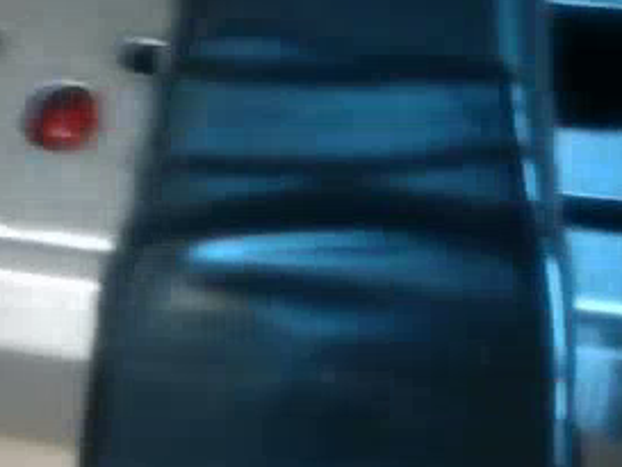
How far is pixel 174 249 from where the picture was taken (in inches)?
3.70

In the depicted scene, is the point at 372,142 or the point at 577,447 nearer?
the point at 372,142

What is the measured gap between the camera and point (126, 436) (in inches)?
3.44

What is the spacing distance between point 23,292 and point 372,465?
113 mm

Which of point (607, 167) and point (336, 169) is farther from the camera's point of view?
point (607, 167)

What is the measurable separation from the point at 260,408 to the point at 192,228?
1.4cm

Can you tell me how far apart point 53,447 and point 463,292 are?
6.15 inches

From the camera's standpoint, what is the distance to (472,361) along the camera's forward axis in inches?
3.53

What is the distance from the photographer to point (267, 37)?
10.8cm

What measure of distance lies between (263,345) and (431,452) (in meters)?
0.01

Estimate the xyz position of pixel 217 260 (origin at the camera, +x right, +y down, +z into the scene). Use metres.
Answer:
(-0.006, 0.002, 0.094)

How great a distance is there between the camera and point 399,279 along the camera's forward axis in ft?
0.30

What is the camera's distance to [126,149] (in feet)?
0.64

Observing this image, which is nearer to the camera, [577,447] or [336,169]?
[336,169]

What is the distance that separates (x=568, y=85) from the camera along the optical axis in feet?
0.66

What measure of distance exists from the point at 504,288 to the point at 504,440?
11 millimetres

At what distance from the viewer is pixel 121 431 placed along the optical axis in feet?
0.29

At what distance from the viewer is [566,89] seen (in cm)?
20.1

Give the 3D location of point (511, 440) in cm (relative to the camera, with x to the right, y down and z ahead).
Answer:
(1.3, 1.3, 8.7)

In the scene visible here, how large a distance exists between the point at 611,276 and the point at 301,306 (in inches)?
3.86

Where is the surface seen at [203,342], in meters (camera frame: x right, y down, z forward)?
(-0.007, 0.007, 0.091)
